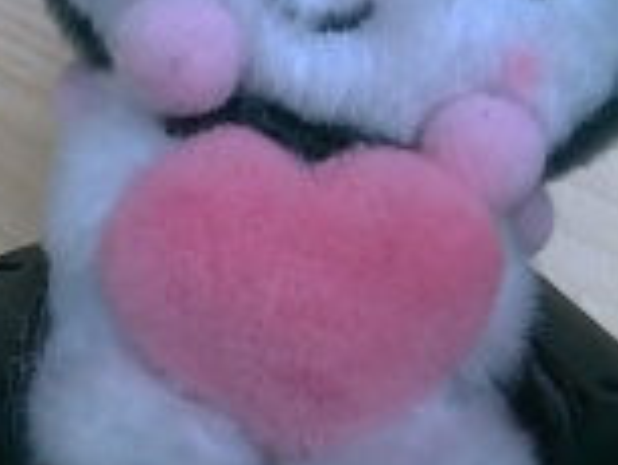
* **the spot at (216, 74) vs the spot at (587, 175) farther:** The spot at (587, 175).
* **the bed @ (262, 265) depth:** No bed in view.
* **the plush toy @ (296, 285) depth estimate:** 57 mm.
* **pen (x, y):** No pen in this image.
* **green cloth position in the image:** Not in frame.
